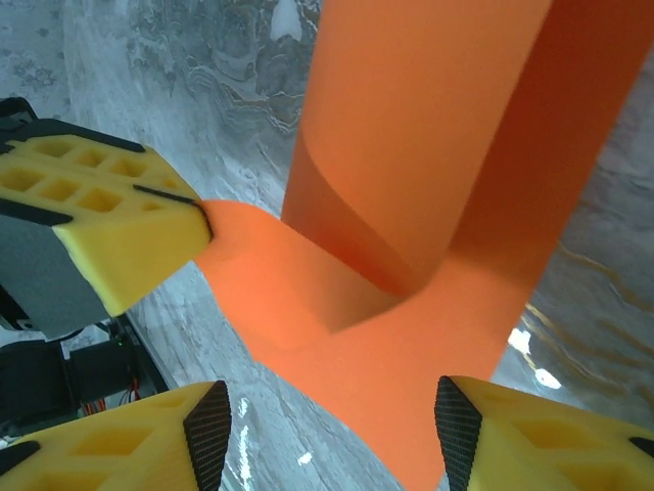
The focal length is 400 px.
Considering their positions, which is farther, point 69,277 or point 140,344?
point 140,344

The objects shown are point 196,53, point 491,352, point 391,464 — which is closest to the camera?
point 491,352

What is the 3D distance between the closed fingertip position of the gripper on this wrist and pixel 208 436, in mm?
29

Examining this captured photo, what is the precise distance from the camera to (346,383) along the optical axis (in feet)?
0.530

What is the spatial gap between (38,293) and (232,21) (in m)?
0.140

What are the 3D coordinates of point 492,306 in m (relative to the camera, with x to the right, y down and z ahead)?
(0.043, 0.016, 0.106)

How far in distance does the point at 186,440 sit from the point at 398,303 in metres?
0.081

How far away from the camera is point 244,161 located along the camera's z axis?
196 millimetres

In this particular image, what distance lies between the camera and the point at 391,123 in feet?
0.394

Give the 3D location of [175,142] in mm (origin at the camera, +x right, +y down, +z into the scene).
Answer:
(-102, -69, 264)

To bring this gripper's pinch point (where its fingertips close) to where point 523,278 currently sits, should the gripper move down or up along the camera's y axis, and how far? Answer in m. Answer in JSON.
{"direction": "up", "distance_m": 0.027}

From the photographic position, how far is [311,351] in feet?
0.570

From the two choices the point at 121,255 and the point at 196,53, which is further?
the point at 196,53

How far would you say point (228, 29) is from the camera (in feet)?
0.613

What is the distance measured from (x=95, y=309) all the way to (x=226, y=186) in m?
0.110

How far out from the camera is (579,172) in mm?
84

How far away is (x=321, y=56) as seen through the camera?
139 millimetres

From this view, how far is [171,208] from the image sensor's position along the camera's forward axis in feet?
0.399

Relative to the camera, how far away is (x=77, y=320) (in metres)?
0.125

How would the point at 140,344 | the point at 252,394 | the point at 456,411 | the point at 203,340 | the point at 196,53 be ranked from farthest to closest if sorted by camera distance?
the point at 140,344
the point at 203,340
the point at 252,394
the point at 196,53
the point at 456,411

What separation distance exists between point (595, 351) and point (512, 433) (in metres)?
0.038

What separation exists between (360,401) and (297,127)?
0.364 ft

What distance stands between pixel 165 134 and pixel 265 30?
0.472 ft

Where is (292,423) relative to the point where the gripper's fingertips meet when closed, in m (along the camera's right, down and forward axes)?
(-0.019, 0.056, 0.111)

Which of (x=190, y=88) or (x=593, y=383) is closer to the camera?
(x=593, y=383)

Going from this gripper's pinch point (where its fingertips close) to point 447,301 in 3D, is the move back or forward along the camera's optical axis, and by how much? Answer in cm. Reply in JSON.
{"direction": "forward", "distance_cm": 2.3}

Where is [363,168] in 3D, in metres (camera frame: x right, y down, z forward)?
(0.012, -0.026, 0.133)
